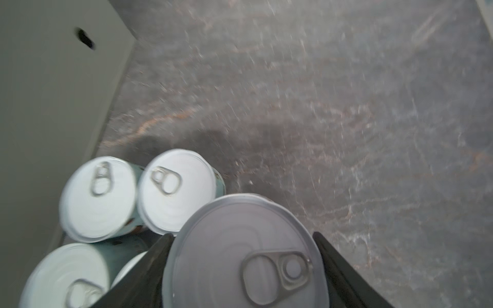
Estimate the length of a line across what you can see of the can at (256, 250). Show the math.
Real size ≈ 7.1 cm
Opposite edges: (169, 250), (319, 250)
Size in pixels = 319 − 169 = 150 px
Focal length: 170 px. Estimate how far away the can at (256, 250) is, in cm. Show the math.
Depth = focal length × real size ÷ size in pixels = 170 × 7.1 ÷ 150 = 8.0 cm
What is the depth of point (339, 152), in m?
0.226
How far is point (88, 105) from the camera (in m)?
0.233
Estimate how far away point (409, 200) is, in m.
0.203
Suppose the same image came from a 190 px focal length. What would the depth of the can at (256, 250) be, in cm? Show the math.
Depth = focal length × real size ÷ size in pixels = 190 × 7.1 ÷ 150 = 9.0 cm
